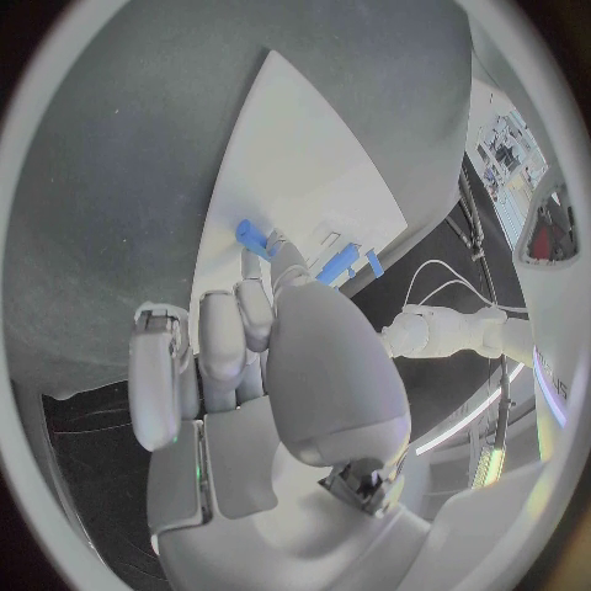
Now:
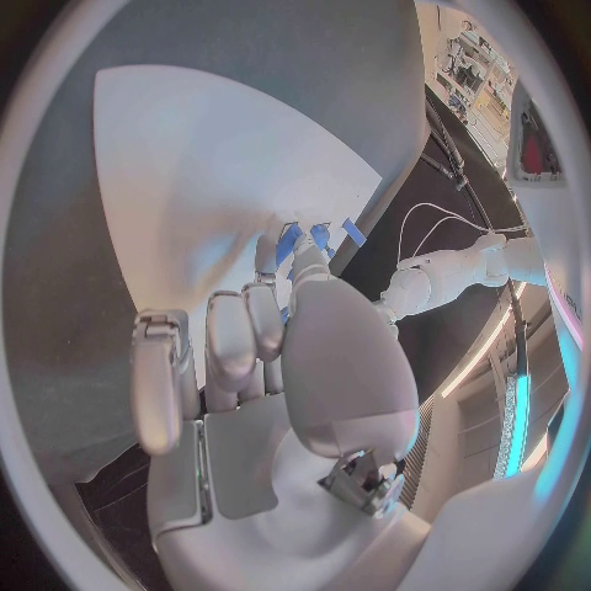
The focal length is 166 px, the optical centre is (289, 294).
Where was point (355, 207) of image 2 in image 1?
[380, 241]
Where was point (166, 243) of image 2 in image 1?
[259, 202]
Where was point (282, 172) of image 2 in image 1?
[345, 192]
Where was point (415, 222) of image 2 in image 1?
[427, 275]
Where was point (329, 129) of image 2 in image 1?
[383, 174]
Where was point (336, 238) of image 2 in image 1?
[360, 262]
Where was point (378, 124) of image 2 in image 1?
[417, 181]
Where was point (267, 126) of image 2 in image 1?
[350, 157]
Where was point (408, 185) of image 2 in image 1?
[428, 239]
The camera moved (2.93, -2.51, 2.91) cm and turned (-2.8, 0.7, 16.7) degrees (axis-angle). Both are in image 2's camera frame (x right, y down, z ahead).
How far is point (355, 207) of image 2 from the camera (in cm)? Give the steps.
Match in image 1: (380, 241)
Lens distortion: too large to triangulate
Estimated depth ≈ 26.5 cm
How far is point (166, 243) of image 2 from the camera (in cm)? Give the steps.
Match in image 1: (259, 202)
Lens distortion: too large to triangulate
Estimated depth ≈ 7.3 cm
